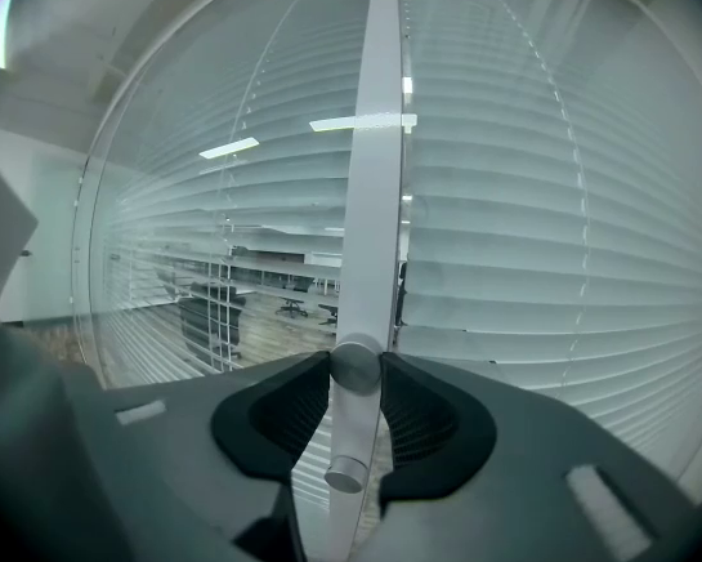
**Where along the depth axis is the round metal knob at (358, 364), counting from the camera in meters? Number only.**
0.110

**Which is closest to the camera between the spot at pixel (238, 245) and the spot at pixel (486, 108)?**
spot at pixel (486, 108)

**Say which is nearer to the lens: the spot at pixel (505, 282) or the spot at pixel (262, 368).**
spot at pixel (262, 368)

